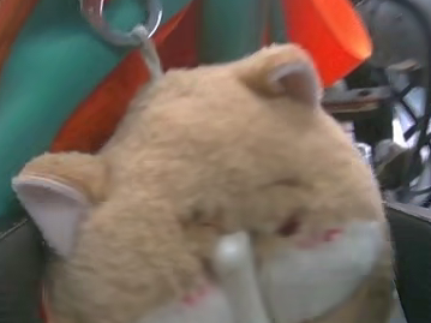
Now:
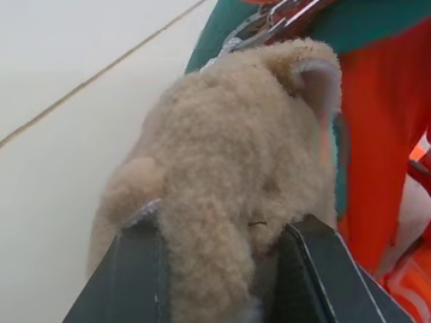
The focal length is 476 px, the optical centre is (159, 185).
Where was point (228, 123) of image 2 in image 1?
moved
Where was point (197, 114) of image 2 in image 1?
moved
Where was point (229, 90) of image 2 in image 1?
moved
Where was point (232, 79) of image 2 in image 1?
moved
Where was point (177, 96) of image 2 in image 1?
moved
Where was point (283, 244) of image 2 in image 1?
on the gripper
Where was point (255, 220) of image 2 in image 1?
moved
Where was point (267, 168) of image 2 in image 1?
moved
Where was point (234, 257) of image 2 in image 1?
moved
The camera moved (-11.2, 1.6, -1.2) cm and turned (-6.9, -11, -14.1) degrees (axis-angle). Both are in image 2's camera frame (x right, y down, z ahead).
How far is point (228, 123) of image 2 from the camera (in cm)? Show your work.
In image 1: it moved, so can't triangulate
Estimated depth: about 8.4 cm
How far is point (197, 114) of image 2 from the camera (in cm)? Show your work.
In image 1: it moved, so can't triangulate
Estimated depth: about 8.6 cm
